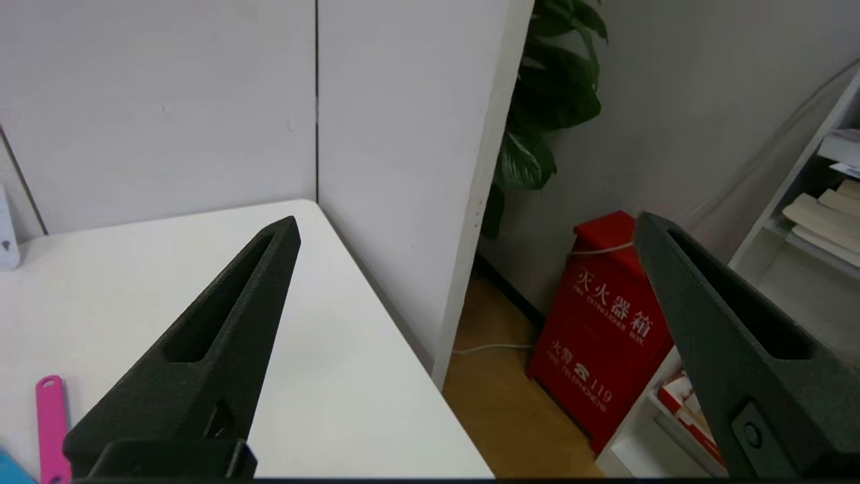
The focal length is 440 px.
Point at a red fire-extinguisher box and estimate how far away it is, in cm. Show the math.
Pixel: (604, 336)
Endpoints: (548, 313), (668, 355)
Size in the image = √((668 - 548)² + (355 - 313)²) = 127 px
Real size ≈ 35.0 cm
Distance = focal length · real size / size in the image = 440 · 35.0 / 127 = 121.3 cm
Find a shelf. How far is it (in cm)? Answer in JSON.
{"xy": [822, 254], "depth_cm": 66.5}
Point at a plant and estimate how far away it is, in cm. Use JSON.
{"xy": [551, 101], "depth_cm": 83.7}
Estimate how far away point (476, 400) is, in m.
1.364
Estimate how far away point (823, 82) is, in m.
0.800
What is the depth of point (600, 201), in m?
1.268
